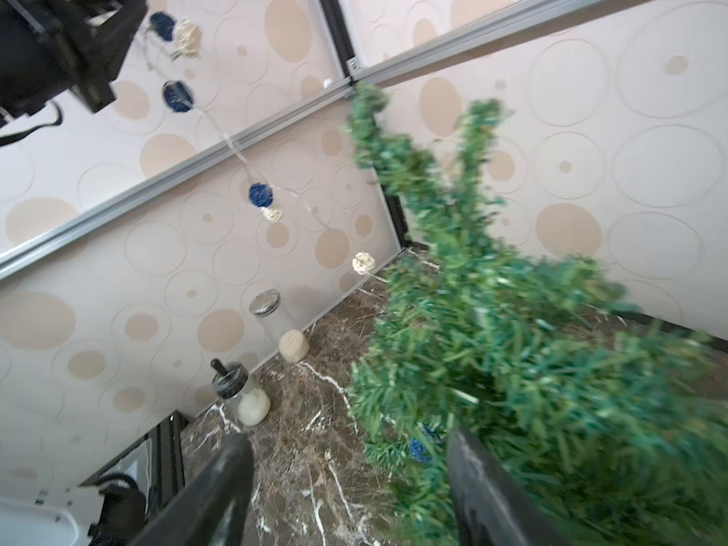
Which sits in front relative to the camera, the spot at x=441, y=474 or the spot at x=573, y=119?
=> spot at x=441, y=474
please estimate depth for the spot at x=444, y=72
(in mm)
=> 554
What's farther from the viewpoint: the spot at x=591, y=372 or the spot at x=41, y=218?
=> spot at x=41, y=218
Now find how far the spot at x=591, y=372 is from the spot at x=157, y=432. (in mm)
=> 830
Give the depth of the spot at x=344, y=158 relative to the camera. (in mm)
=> 778
